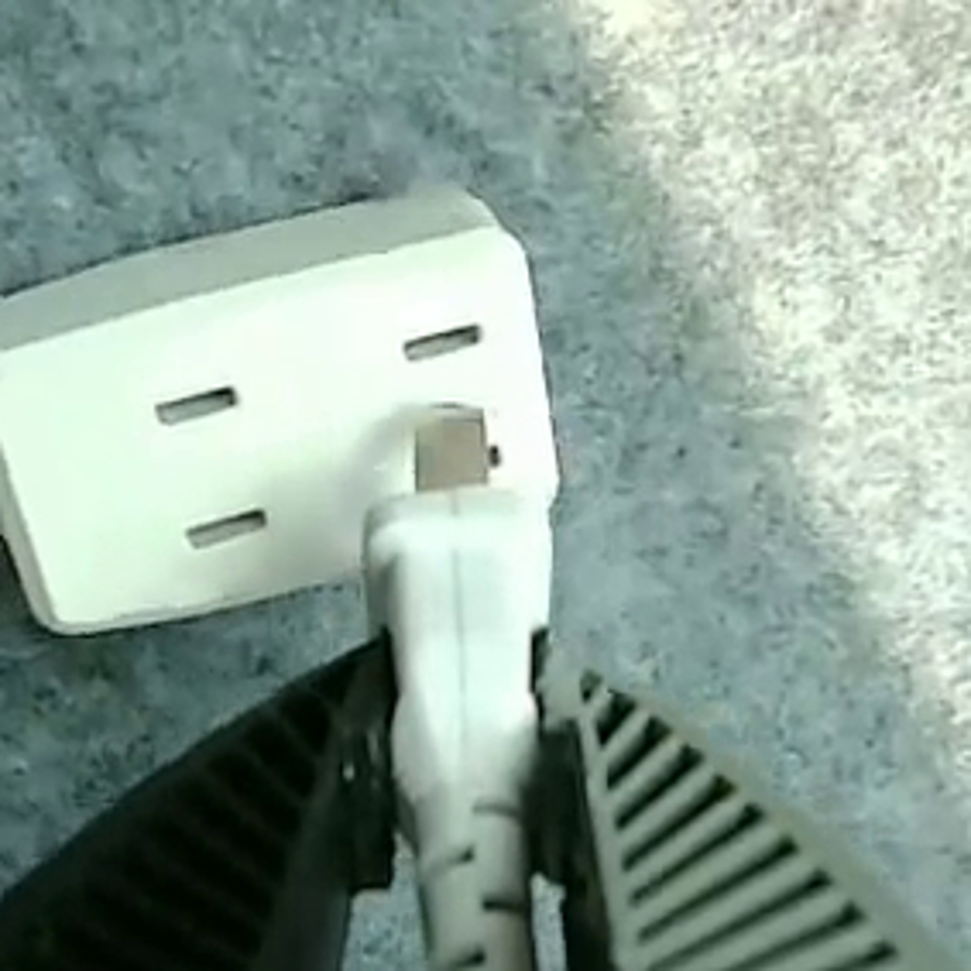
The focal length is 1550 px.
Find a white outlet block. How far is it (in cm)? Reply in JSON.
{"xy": [245, 458], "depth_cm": 13.6}
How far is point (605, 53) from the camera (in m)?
0.15
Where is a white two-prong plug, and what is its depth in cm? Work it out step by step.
Pixel: (458, 595)
Endpoints: (392, 732), (536, 732)
Size in pixels = 536 − 392 = 144 px
Real size ≈ 1.1 cm
Depth = focal length × real size ÷ size in pixels = 1550 × 1.1 ÷ 144 = 11.8 cm
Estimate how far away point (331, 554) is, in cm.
14.2
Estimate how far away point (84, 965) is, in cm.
9.2
